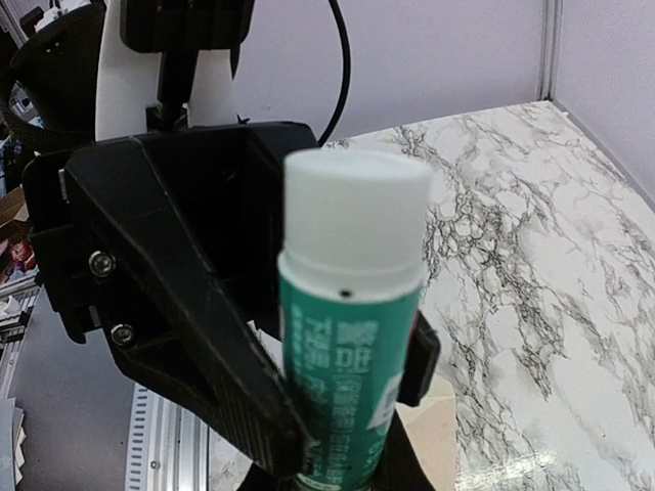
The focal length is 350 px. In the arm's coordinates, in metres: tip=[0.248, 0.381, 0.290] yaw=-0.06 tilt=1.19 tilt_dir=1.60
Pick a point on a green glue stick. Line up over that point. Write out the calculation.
Green glue stick: pixel (353, 307)
Going straight down, the gripper lands at: (322, 422)
Error right in the image ~ 0.018 m
Error up in the image ~ -0.001 m
Image right, in the arm's axes = (cos(yaw), sin(yaw)) = (cos(-0.06), sin(-0.06)) = (0.998, -0.060)
Image up, in the arm's axes = (-sin(yaw), cos(yaw)) = (0.060, 0.998)
Move = error right * image right + error up * image up = 0.018 * (0.998, -0.060) + (-0.001) * (0.060, 0.998) = (0.018, -0.002) m
Target = tip + move = (0.248, 0.381) + (0.018, -0.002) = (0.266, 0.379) m
Distance to move = sqrt(0.018**2 + (-0.002)**2) = 0.018 m
Lined up already (within 0.02 m)? 0.018 < 0.02, so yes
